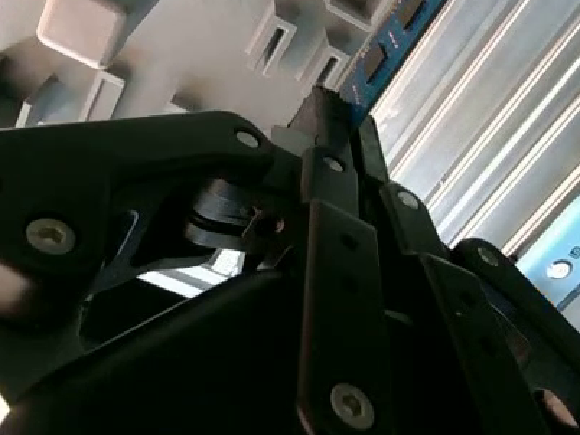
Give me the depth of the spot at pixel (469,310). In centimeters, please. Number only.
9.4
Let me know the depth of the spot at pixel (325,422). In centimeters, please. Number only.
6.6
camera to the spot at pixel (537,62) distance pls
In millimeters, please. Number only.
363
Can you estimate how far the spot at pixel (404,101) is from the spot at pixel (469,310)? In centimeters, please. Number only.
30.2
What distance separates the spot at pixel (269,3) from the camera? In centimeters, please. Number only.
33.4
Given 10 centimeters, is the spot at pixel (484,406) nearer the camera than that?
yep
